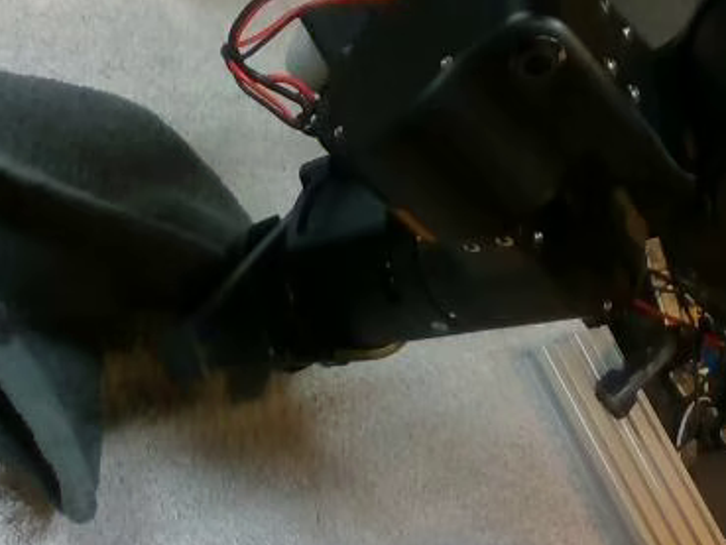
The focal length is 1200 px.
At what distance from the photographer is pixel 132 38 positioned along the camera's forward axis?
23.25 inches

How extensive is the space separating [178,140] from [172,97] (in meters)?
0.085

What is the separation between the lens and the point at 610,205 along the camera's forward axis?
12.83 inches

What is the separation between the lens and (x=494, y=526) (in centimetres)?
59.1

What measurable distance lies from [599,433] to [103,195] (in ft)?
1.040

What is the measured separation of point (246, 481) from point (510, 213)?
8.76 inches

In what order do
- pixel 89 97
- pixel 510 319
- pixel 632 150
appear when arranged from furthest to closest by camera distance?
pixel 89 97, pixel 510 319, pixel 632 150

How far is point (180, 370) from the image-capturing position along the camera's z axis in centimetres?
48.9

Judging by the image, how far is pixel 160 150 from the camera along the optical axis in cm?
50.2

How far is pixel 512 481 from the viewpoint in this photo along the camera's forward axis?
24.38 inches

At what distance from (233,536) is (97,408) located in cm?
7.7

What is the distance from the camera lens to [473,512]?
1.921ft

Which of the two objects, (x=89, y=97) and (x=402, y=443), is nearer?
(x=89, y=97)

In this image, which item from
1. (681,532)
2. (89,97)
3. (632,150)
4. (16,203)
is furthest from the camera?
(681,532)

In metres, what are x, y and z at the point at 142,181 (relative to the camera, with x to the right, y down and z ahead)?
(-0.091, -0.038, 0.495)

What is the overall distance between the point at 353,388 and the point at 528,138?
0.936 feet

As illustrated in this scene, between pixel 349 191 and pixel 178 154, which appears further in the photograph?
pixel 178 154

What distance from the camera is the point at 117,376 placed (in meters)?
0.476

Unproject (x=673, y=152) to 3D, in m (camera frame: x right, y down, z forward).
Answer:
(0.081, -0.031, 0.318)

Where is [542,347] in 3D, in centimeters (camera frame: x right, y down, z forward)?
(10.0, 4.2, 67.3)

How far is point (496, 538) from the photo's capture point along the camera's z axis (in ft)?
1.930

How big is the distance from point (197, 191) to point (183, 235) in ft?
0.218
